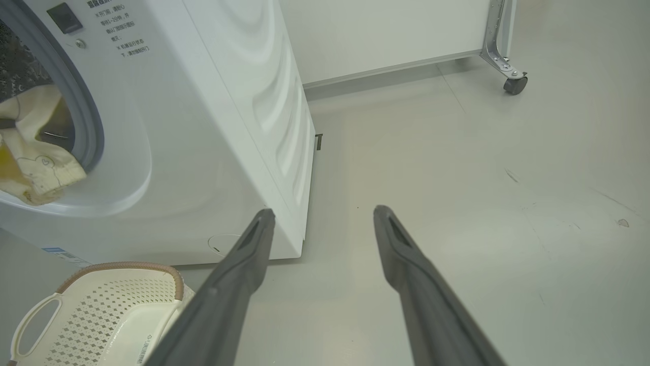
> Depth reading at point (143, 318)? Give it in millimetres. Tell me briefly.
The camera is 508 millimeters from point (143, 318).
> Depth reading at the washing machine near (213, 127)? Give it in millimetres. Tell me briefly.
The camera is 267 millimeters from the washing machine near (213, 127).
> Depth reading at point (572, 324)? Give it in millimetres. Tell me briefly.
The camera is 352 millimeters from point (572, 324).
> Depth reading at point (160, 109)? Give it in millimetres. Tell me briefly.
The camera is 252 millimeters from point (160, 109).
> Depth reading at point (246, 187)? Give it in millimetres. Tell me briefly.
The camera is 340 millimeters from point (246, 187).
